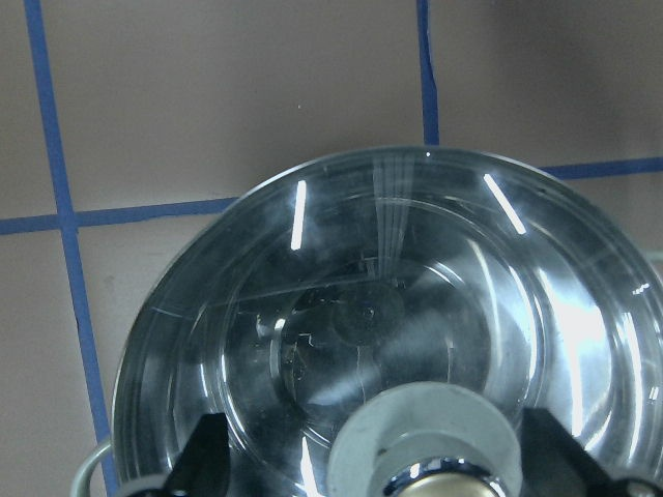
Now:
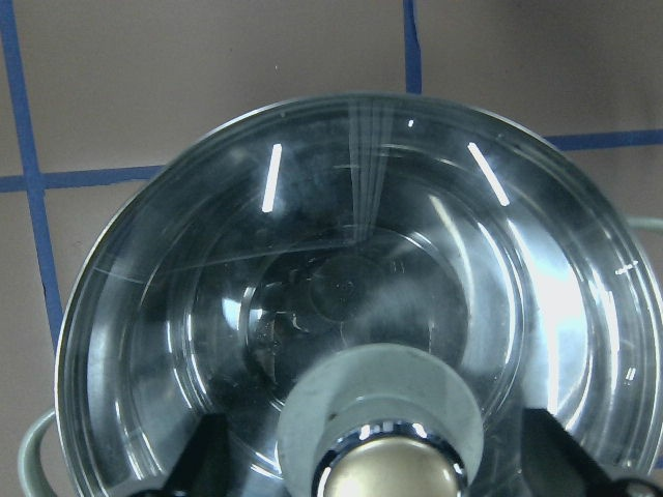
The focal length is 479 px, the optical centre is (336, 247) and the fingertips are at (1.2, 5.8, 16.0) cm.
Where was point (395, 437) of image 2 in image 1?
[445, 473]
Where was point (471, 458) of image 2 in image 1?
[513, 487]
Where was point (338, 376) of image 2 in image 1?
[386, 413]
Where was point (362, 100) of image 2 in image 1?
[385, 154]
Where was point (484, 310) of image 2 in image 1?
[505, 334]
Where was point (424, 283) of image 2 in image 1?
[447, 310]
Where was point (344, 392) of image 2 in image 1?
[392, 429]
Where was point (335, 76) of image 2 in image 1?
[355, 114]
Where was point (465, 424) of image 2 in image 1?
[506, 456]
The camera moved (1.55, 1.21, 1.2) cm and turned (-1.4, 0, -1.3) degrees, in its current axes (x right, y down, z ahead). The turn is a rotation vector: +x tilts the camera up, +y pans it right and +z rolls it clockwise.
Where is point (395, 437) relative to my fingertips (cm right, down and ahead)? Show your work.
Same point in image 1: (445, 473)
Lens distortion: small
Corrected for the turn = (445, 473) rotated by (1.4, 0, 1.3) degrees = (439, 461)
Parallax in x = 439 − 395 = 44 px
Pixels from centre = 439 − 336 = 103 px
Depth = (focal length × move right − pixels from centre × move ahead) ÷ parallax = (479 × 1.55 − 103 × 1.2) ÷ 44 = (742.45 − 123.6) ÷ 44 = 618.85 ÷ 44 = 14.1 cm
Right of the camera = (x − centre x) × depth ÷ focal length = (395 − 336) × 14.1 ÷ 479 = 1.7 cm
Down from the camera = (y − centre y) × depth ÷ focal length = (437 − 247) × 14.1 ÷ 479 = 5.6 cm
From the fingertips = (right, down, depth) − fingertips = (1.7, 5.6, 14.1) − (1.2, 5.8, 16.0) = (0.5, -0.2, -1.9) cm
Would closing now pinch that exact spot? yes
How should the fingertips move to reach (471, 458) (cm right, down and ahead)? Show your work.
Same point in image 1: (513, 487)
Lens distortion: small
Corrected for the turn = (513, 487) rotated by (1.4, 0, 1.3) degrees = (506, 476)
Parallax in x = 506 − 471 = 35 px
Pixels from centre = 506 − 336 = 170 px
Depth = (focal length × move right − pixels from centre × move ahead) ÷ parallax = (479 × 1.55 − 170 × 1.2) ÷ 35 = (742.45 − 204) ÷ 35 = 538.45 ÷ 35 = 15.4 cm
Right of the camera = (x − centre x) × depth ÷ focal length = (471 − 336) × 15.4 ÷ 479 = 4.3 cm
Down from the camera = (y − centre y) × depth ÷ focal length = (458 − 247) × 15.4 ÷ 479 = 6.8 cm
From the fingertips = (right, down, depth) − fingertips = (4.3, 6.8, 15.4) − (1.2, 5.8, 16.0) = (3.1, 1.0, -0.6) cm
Would closing now pinch that exact spot? maybe
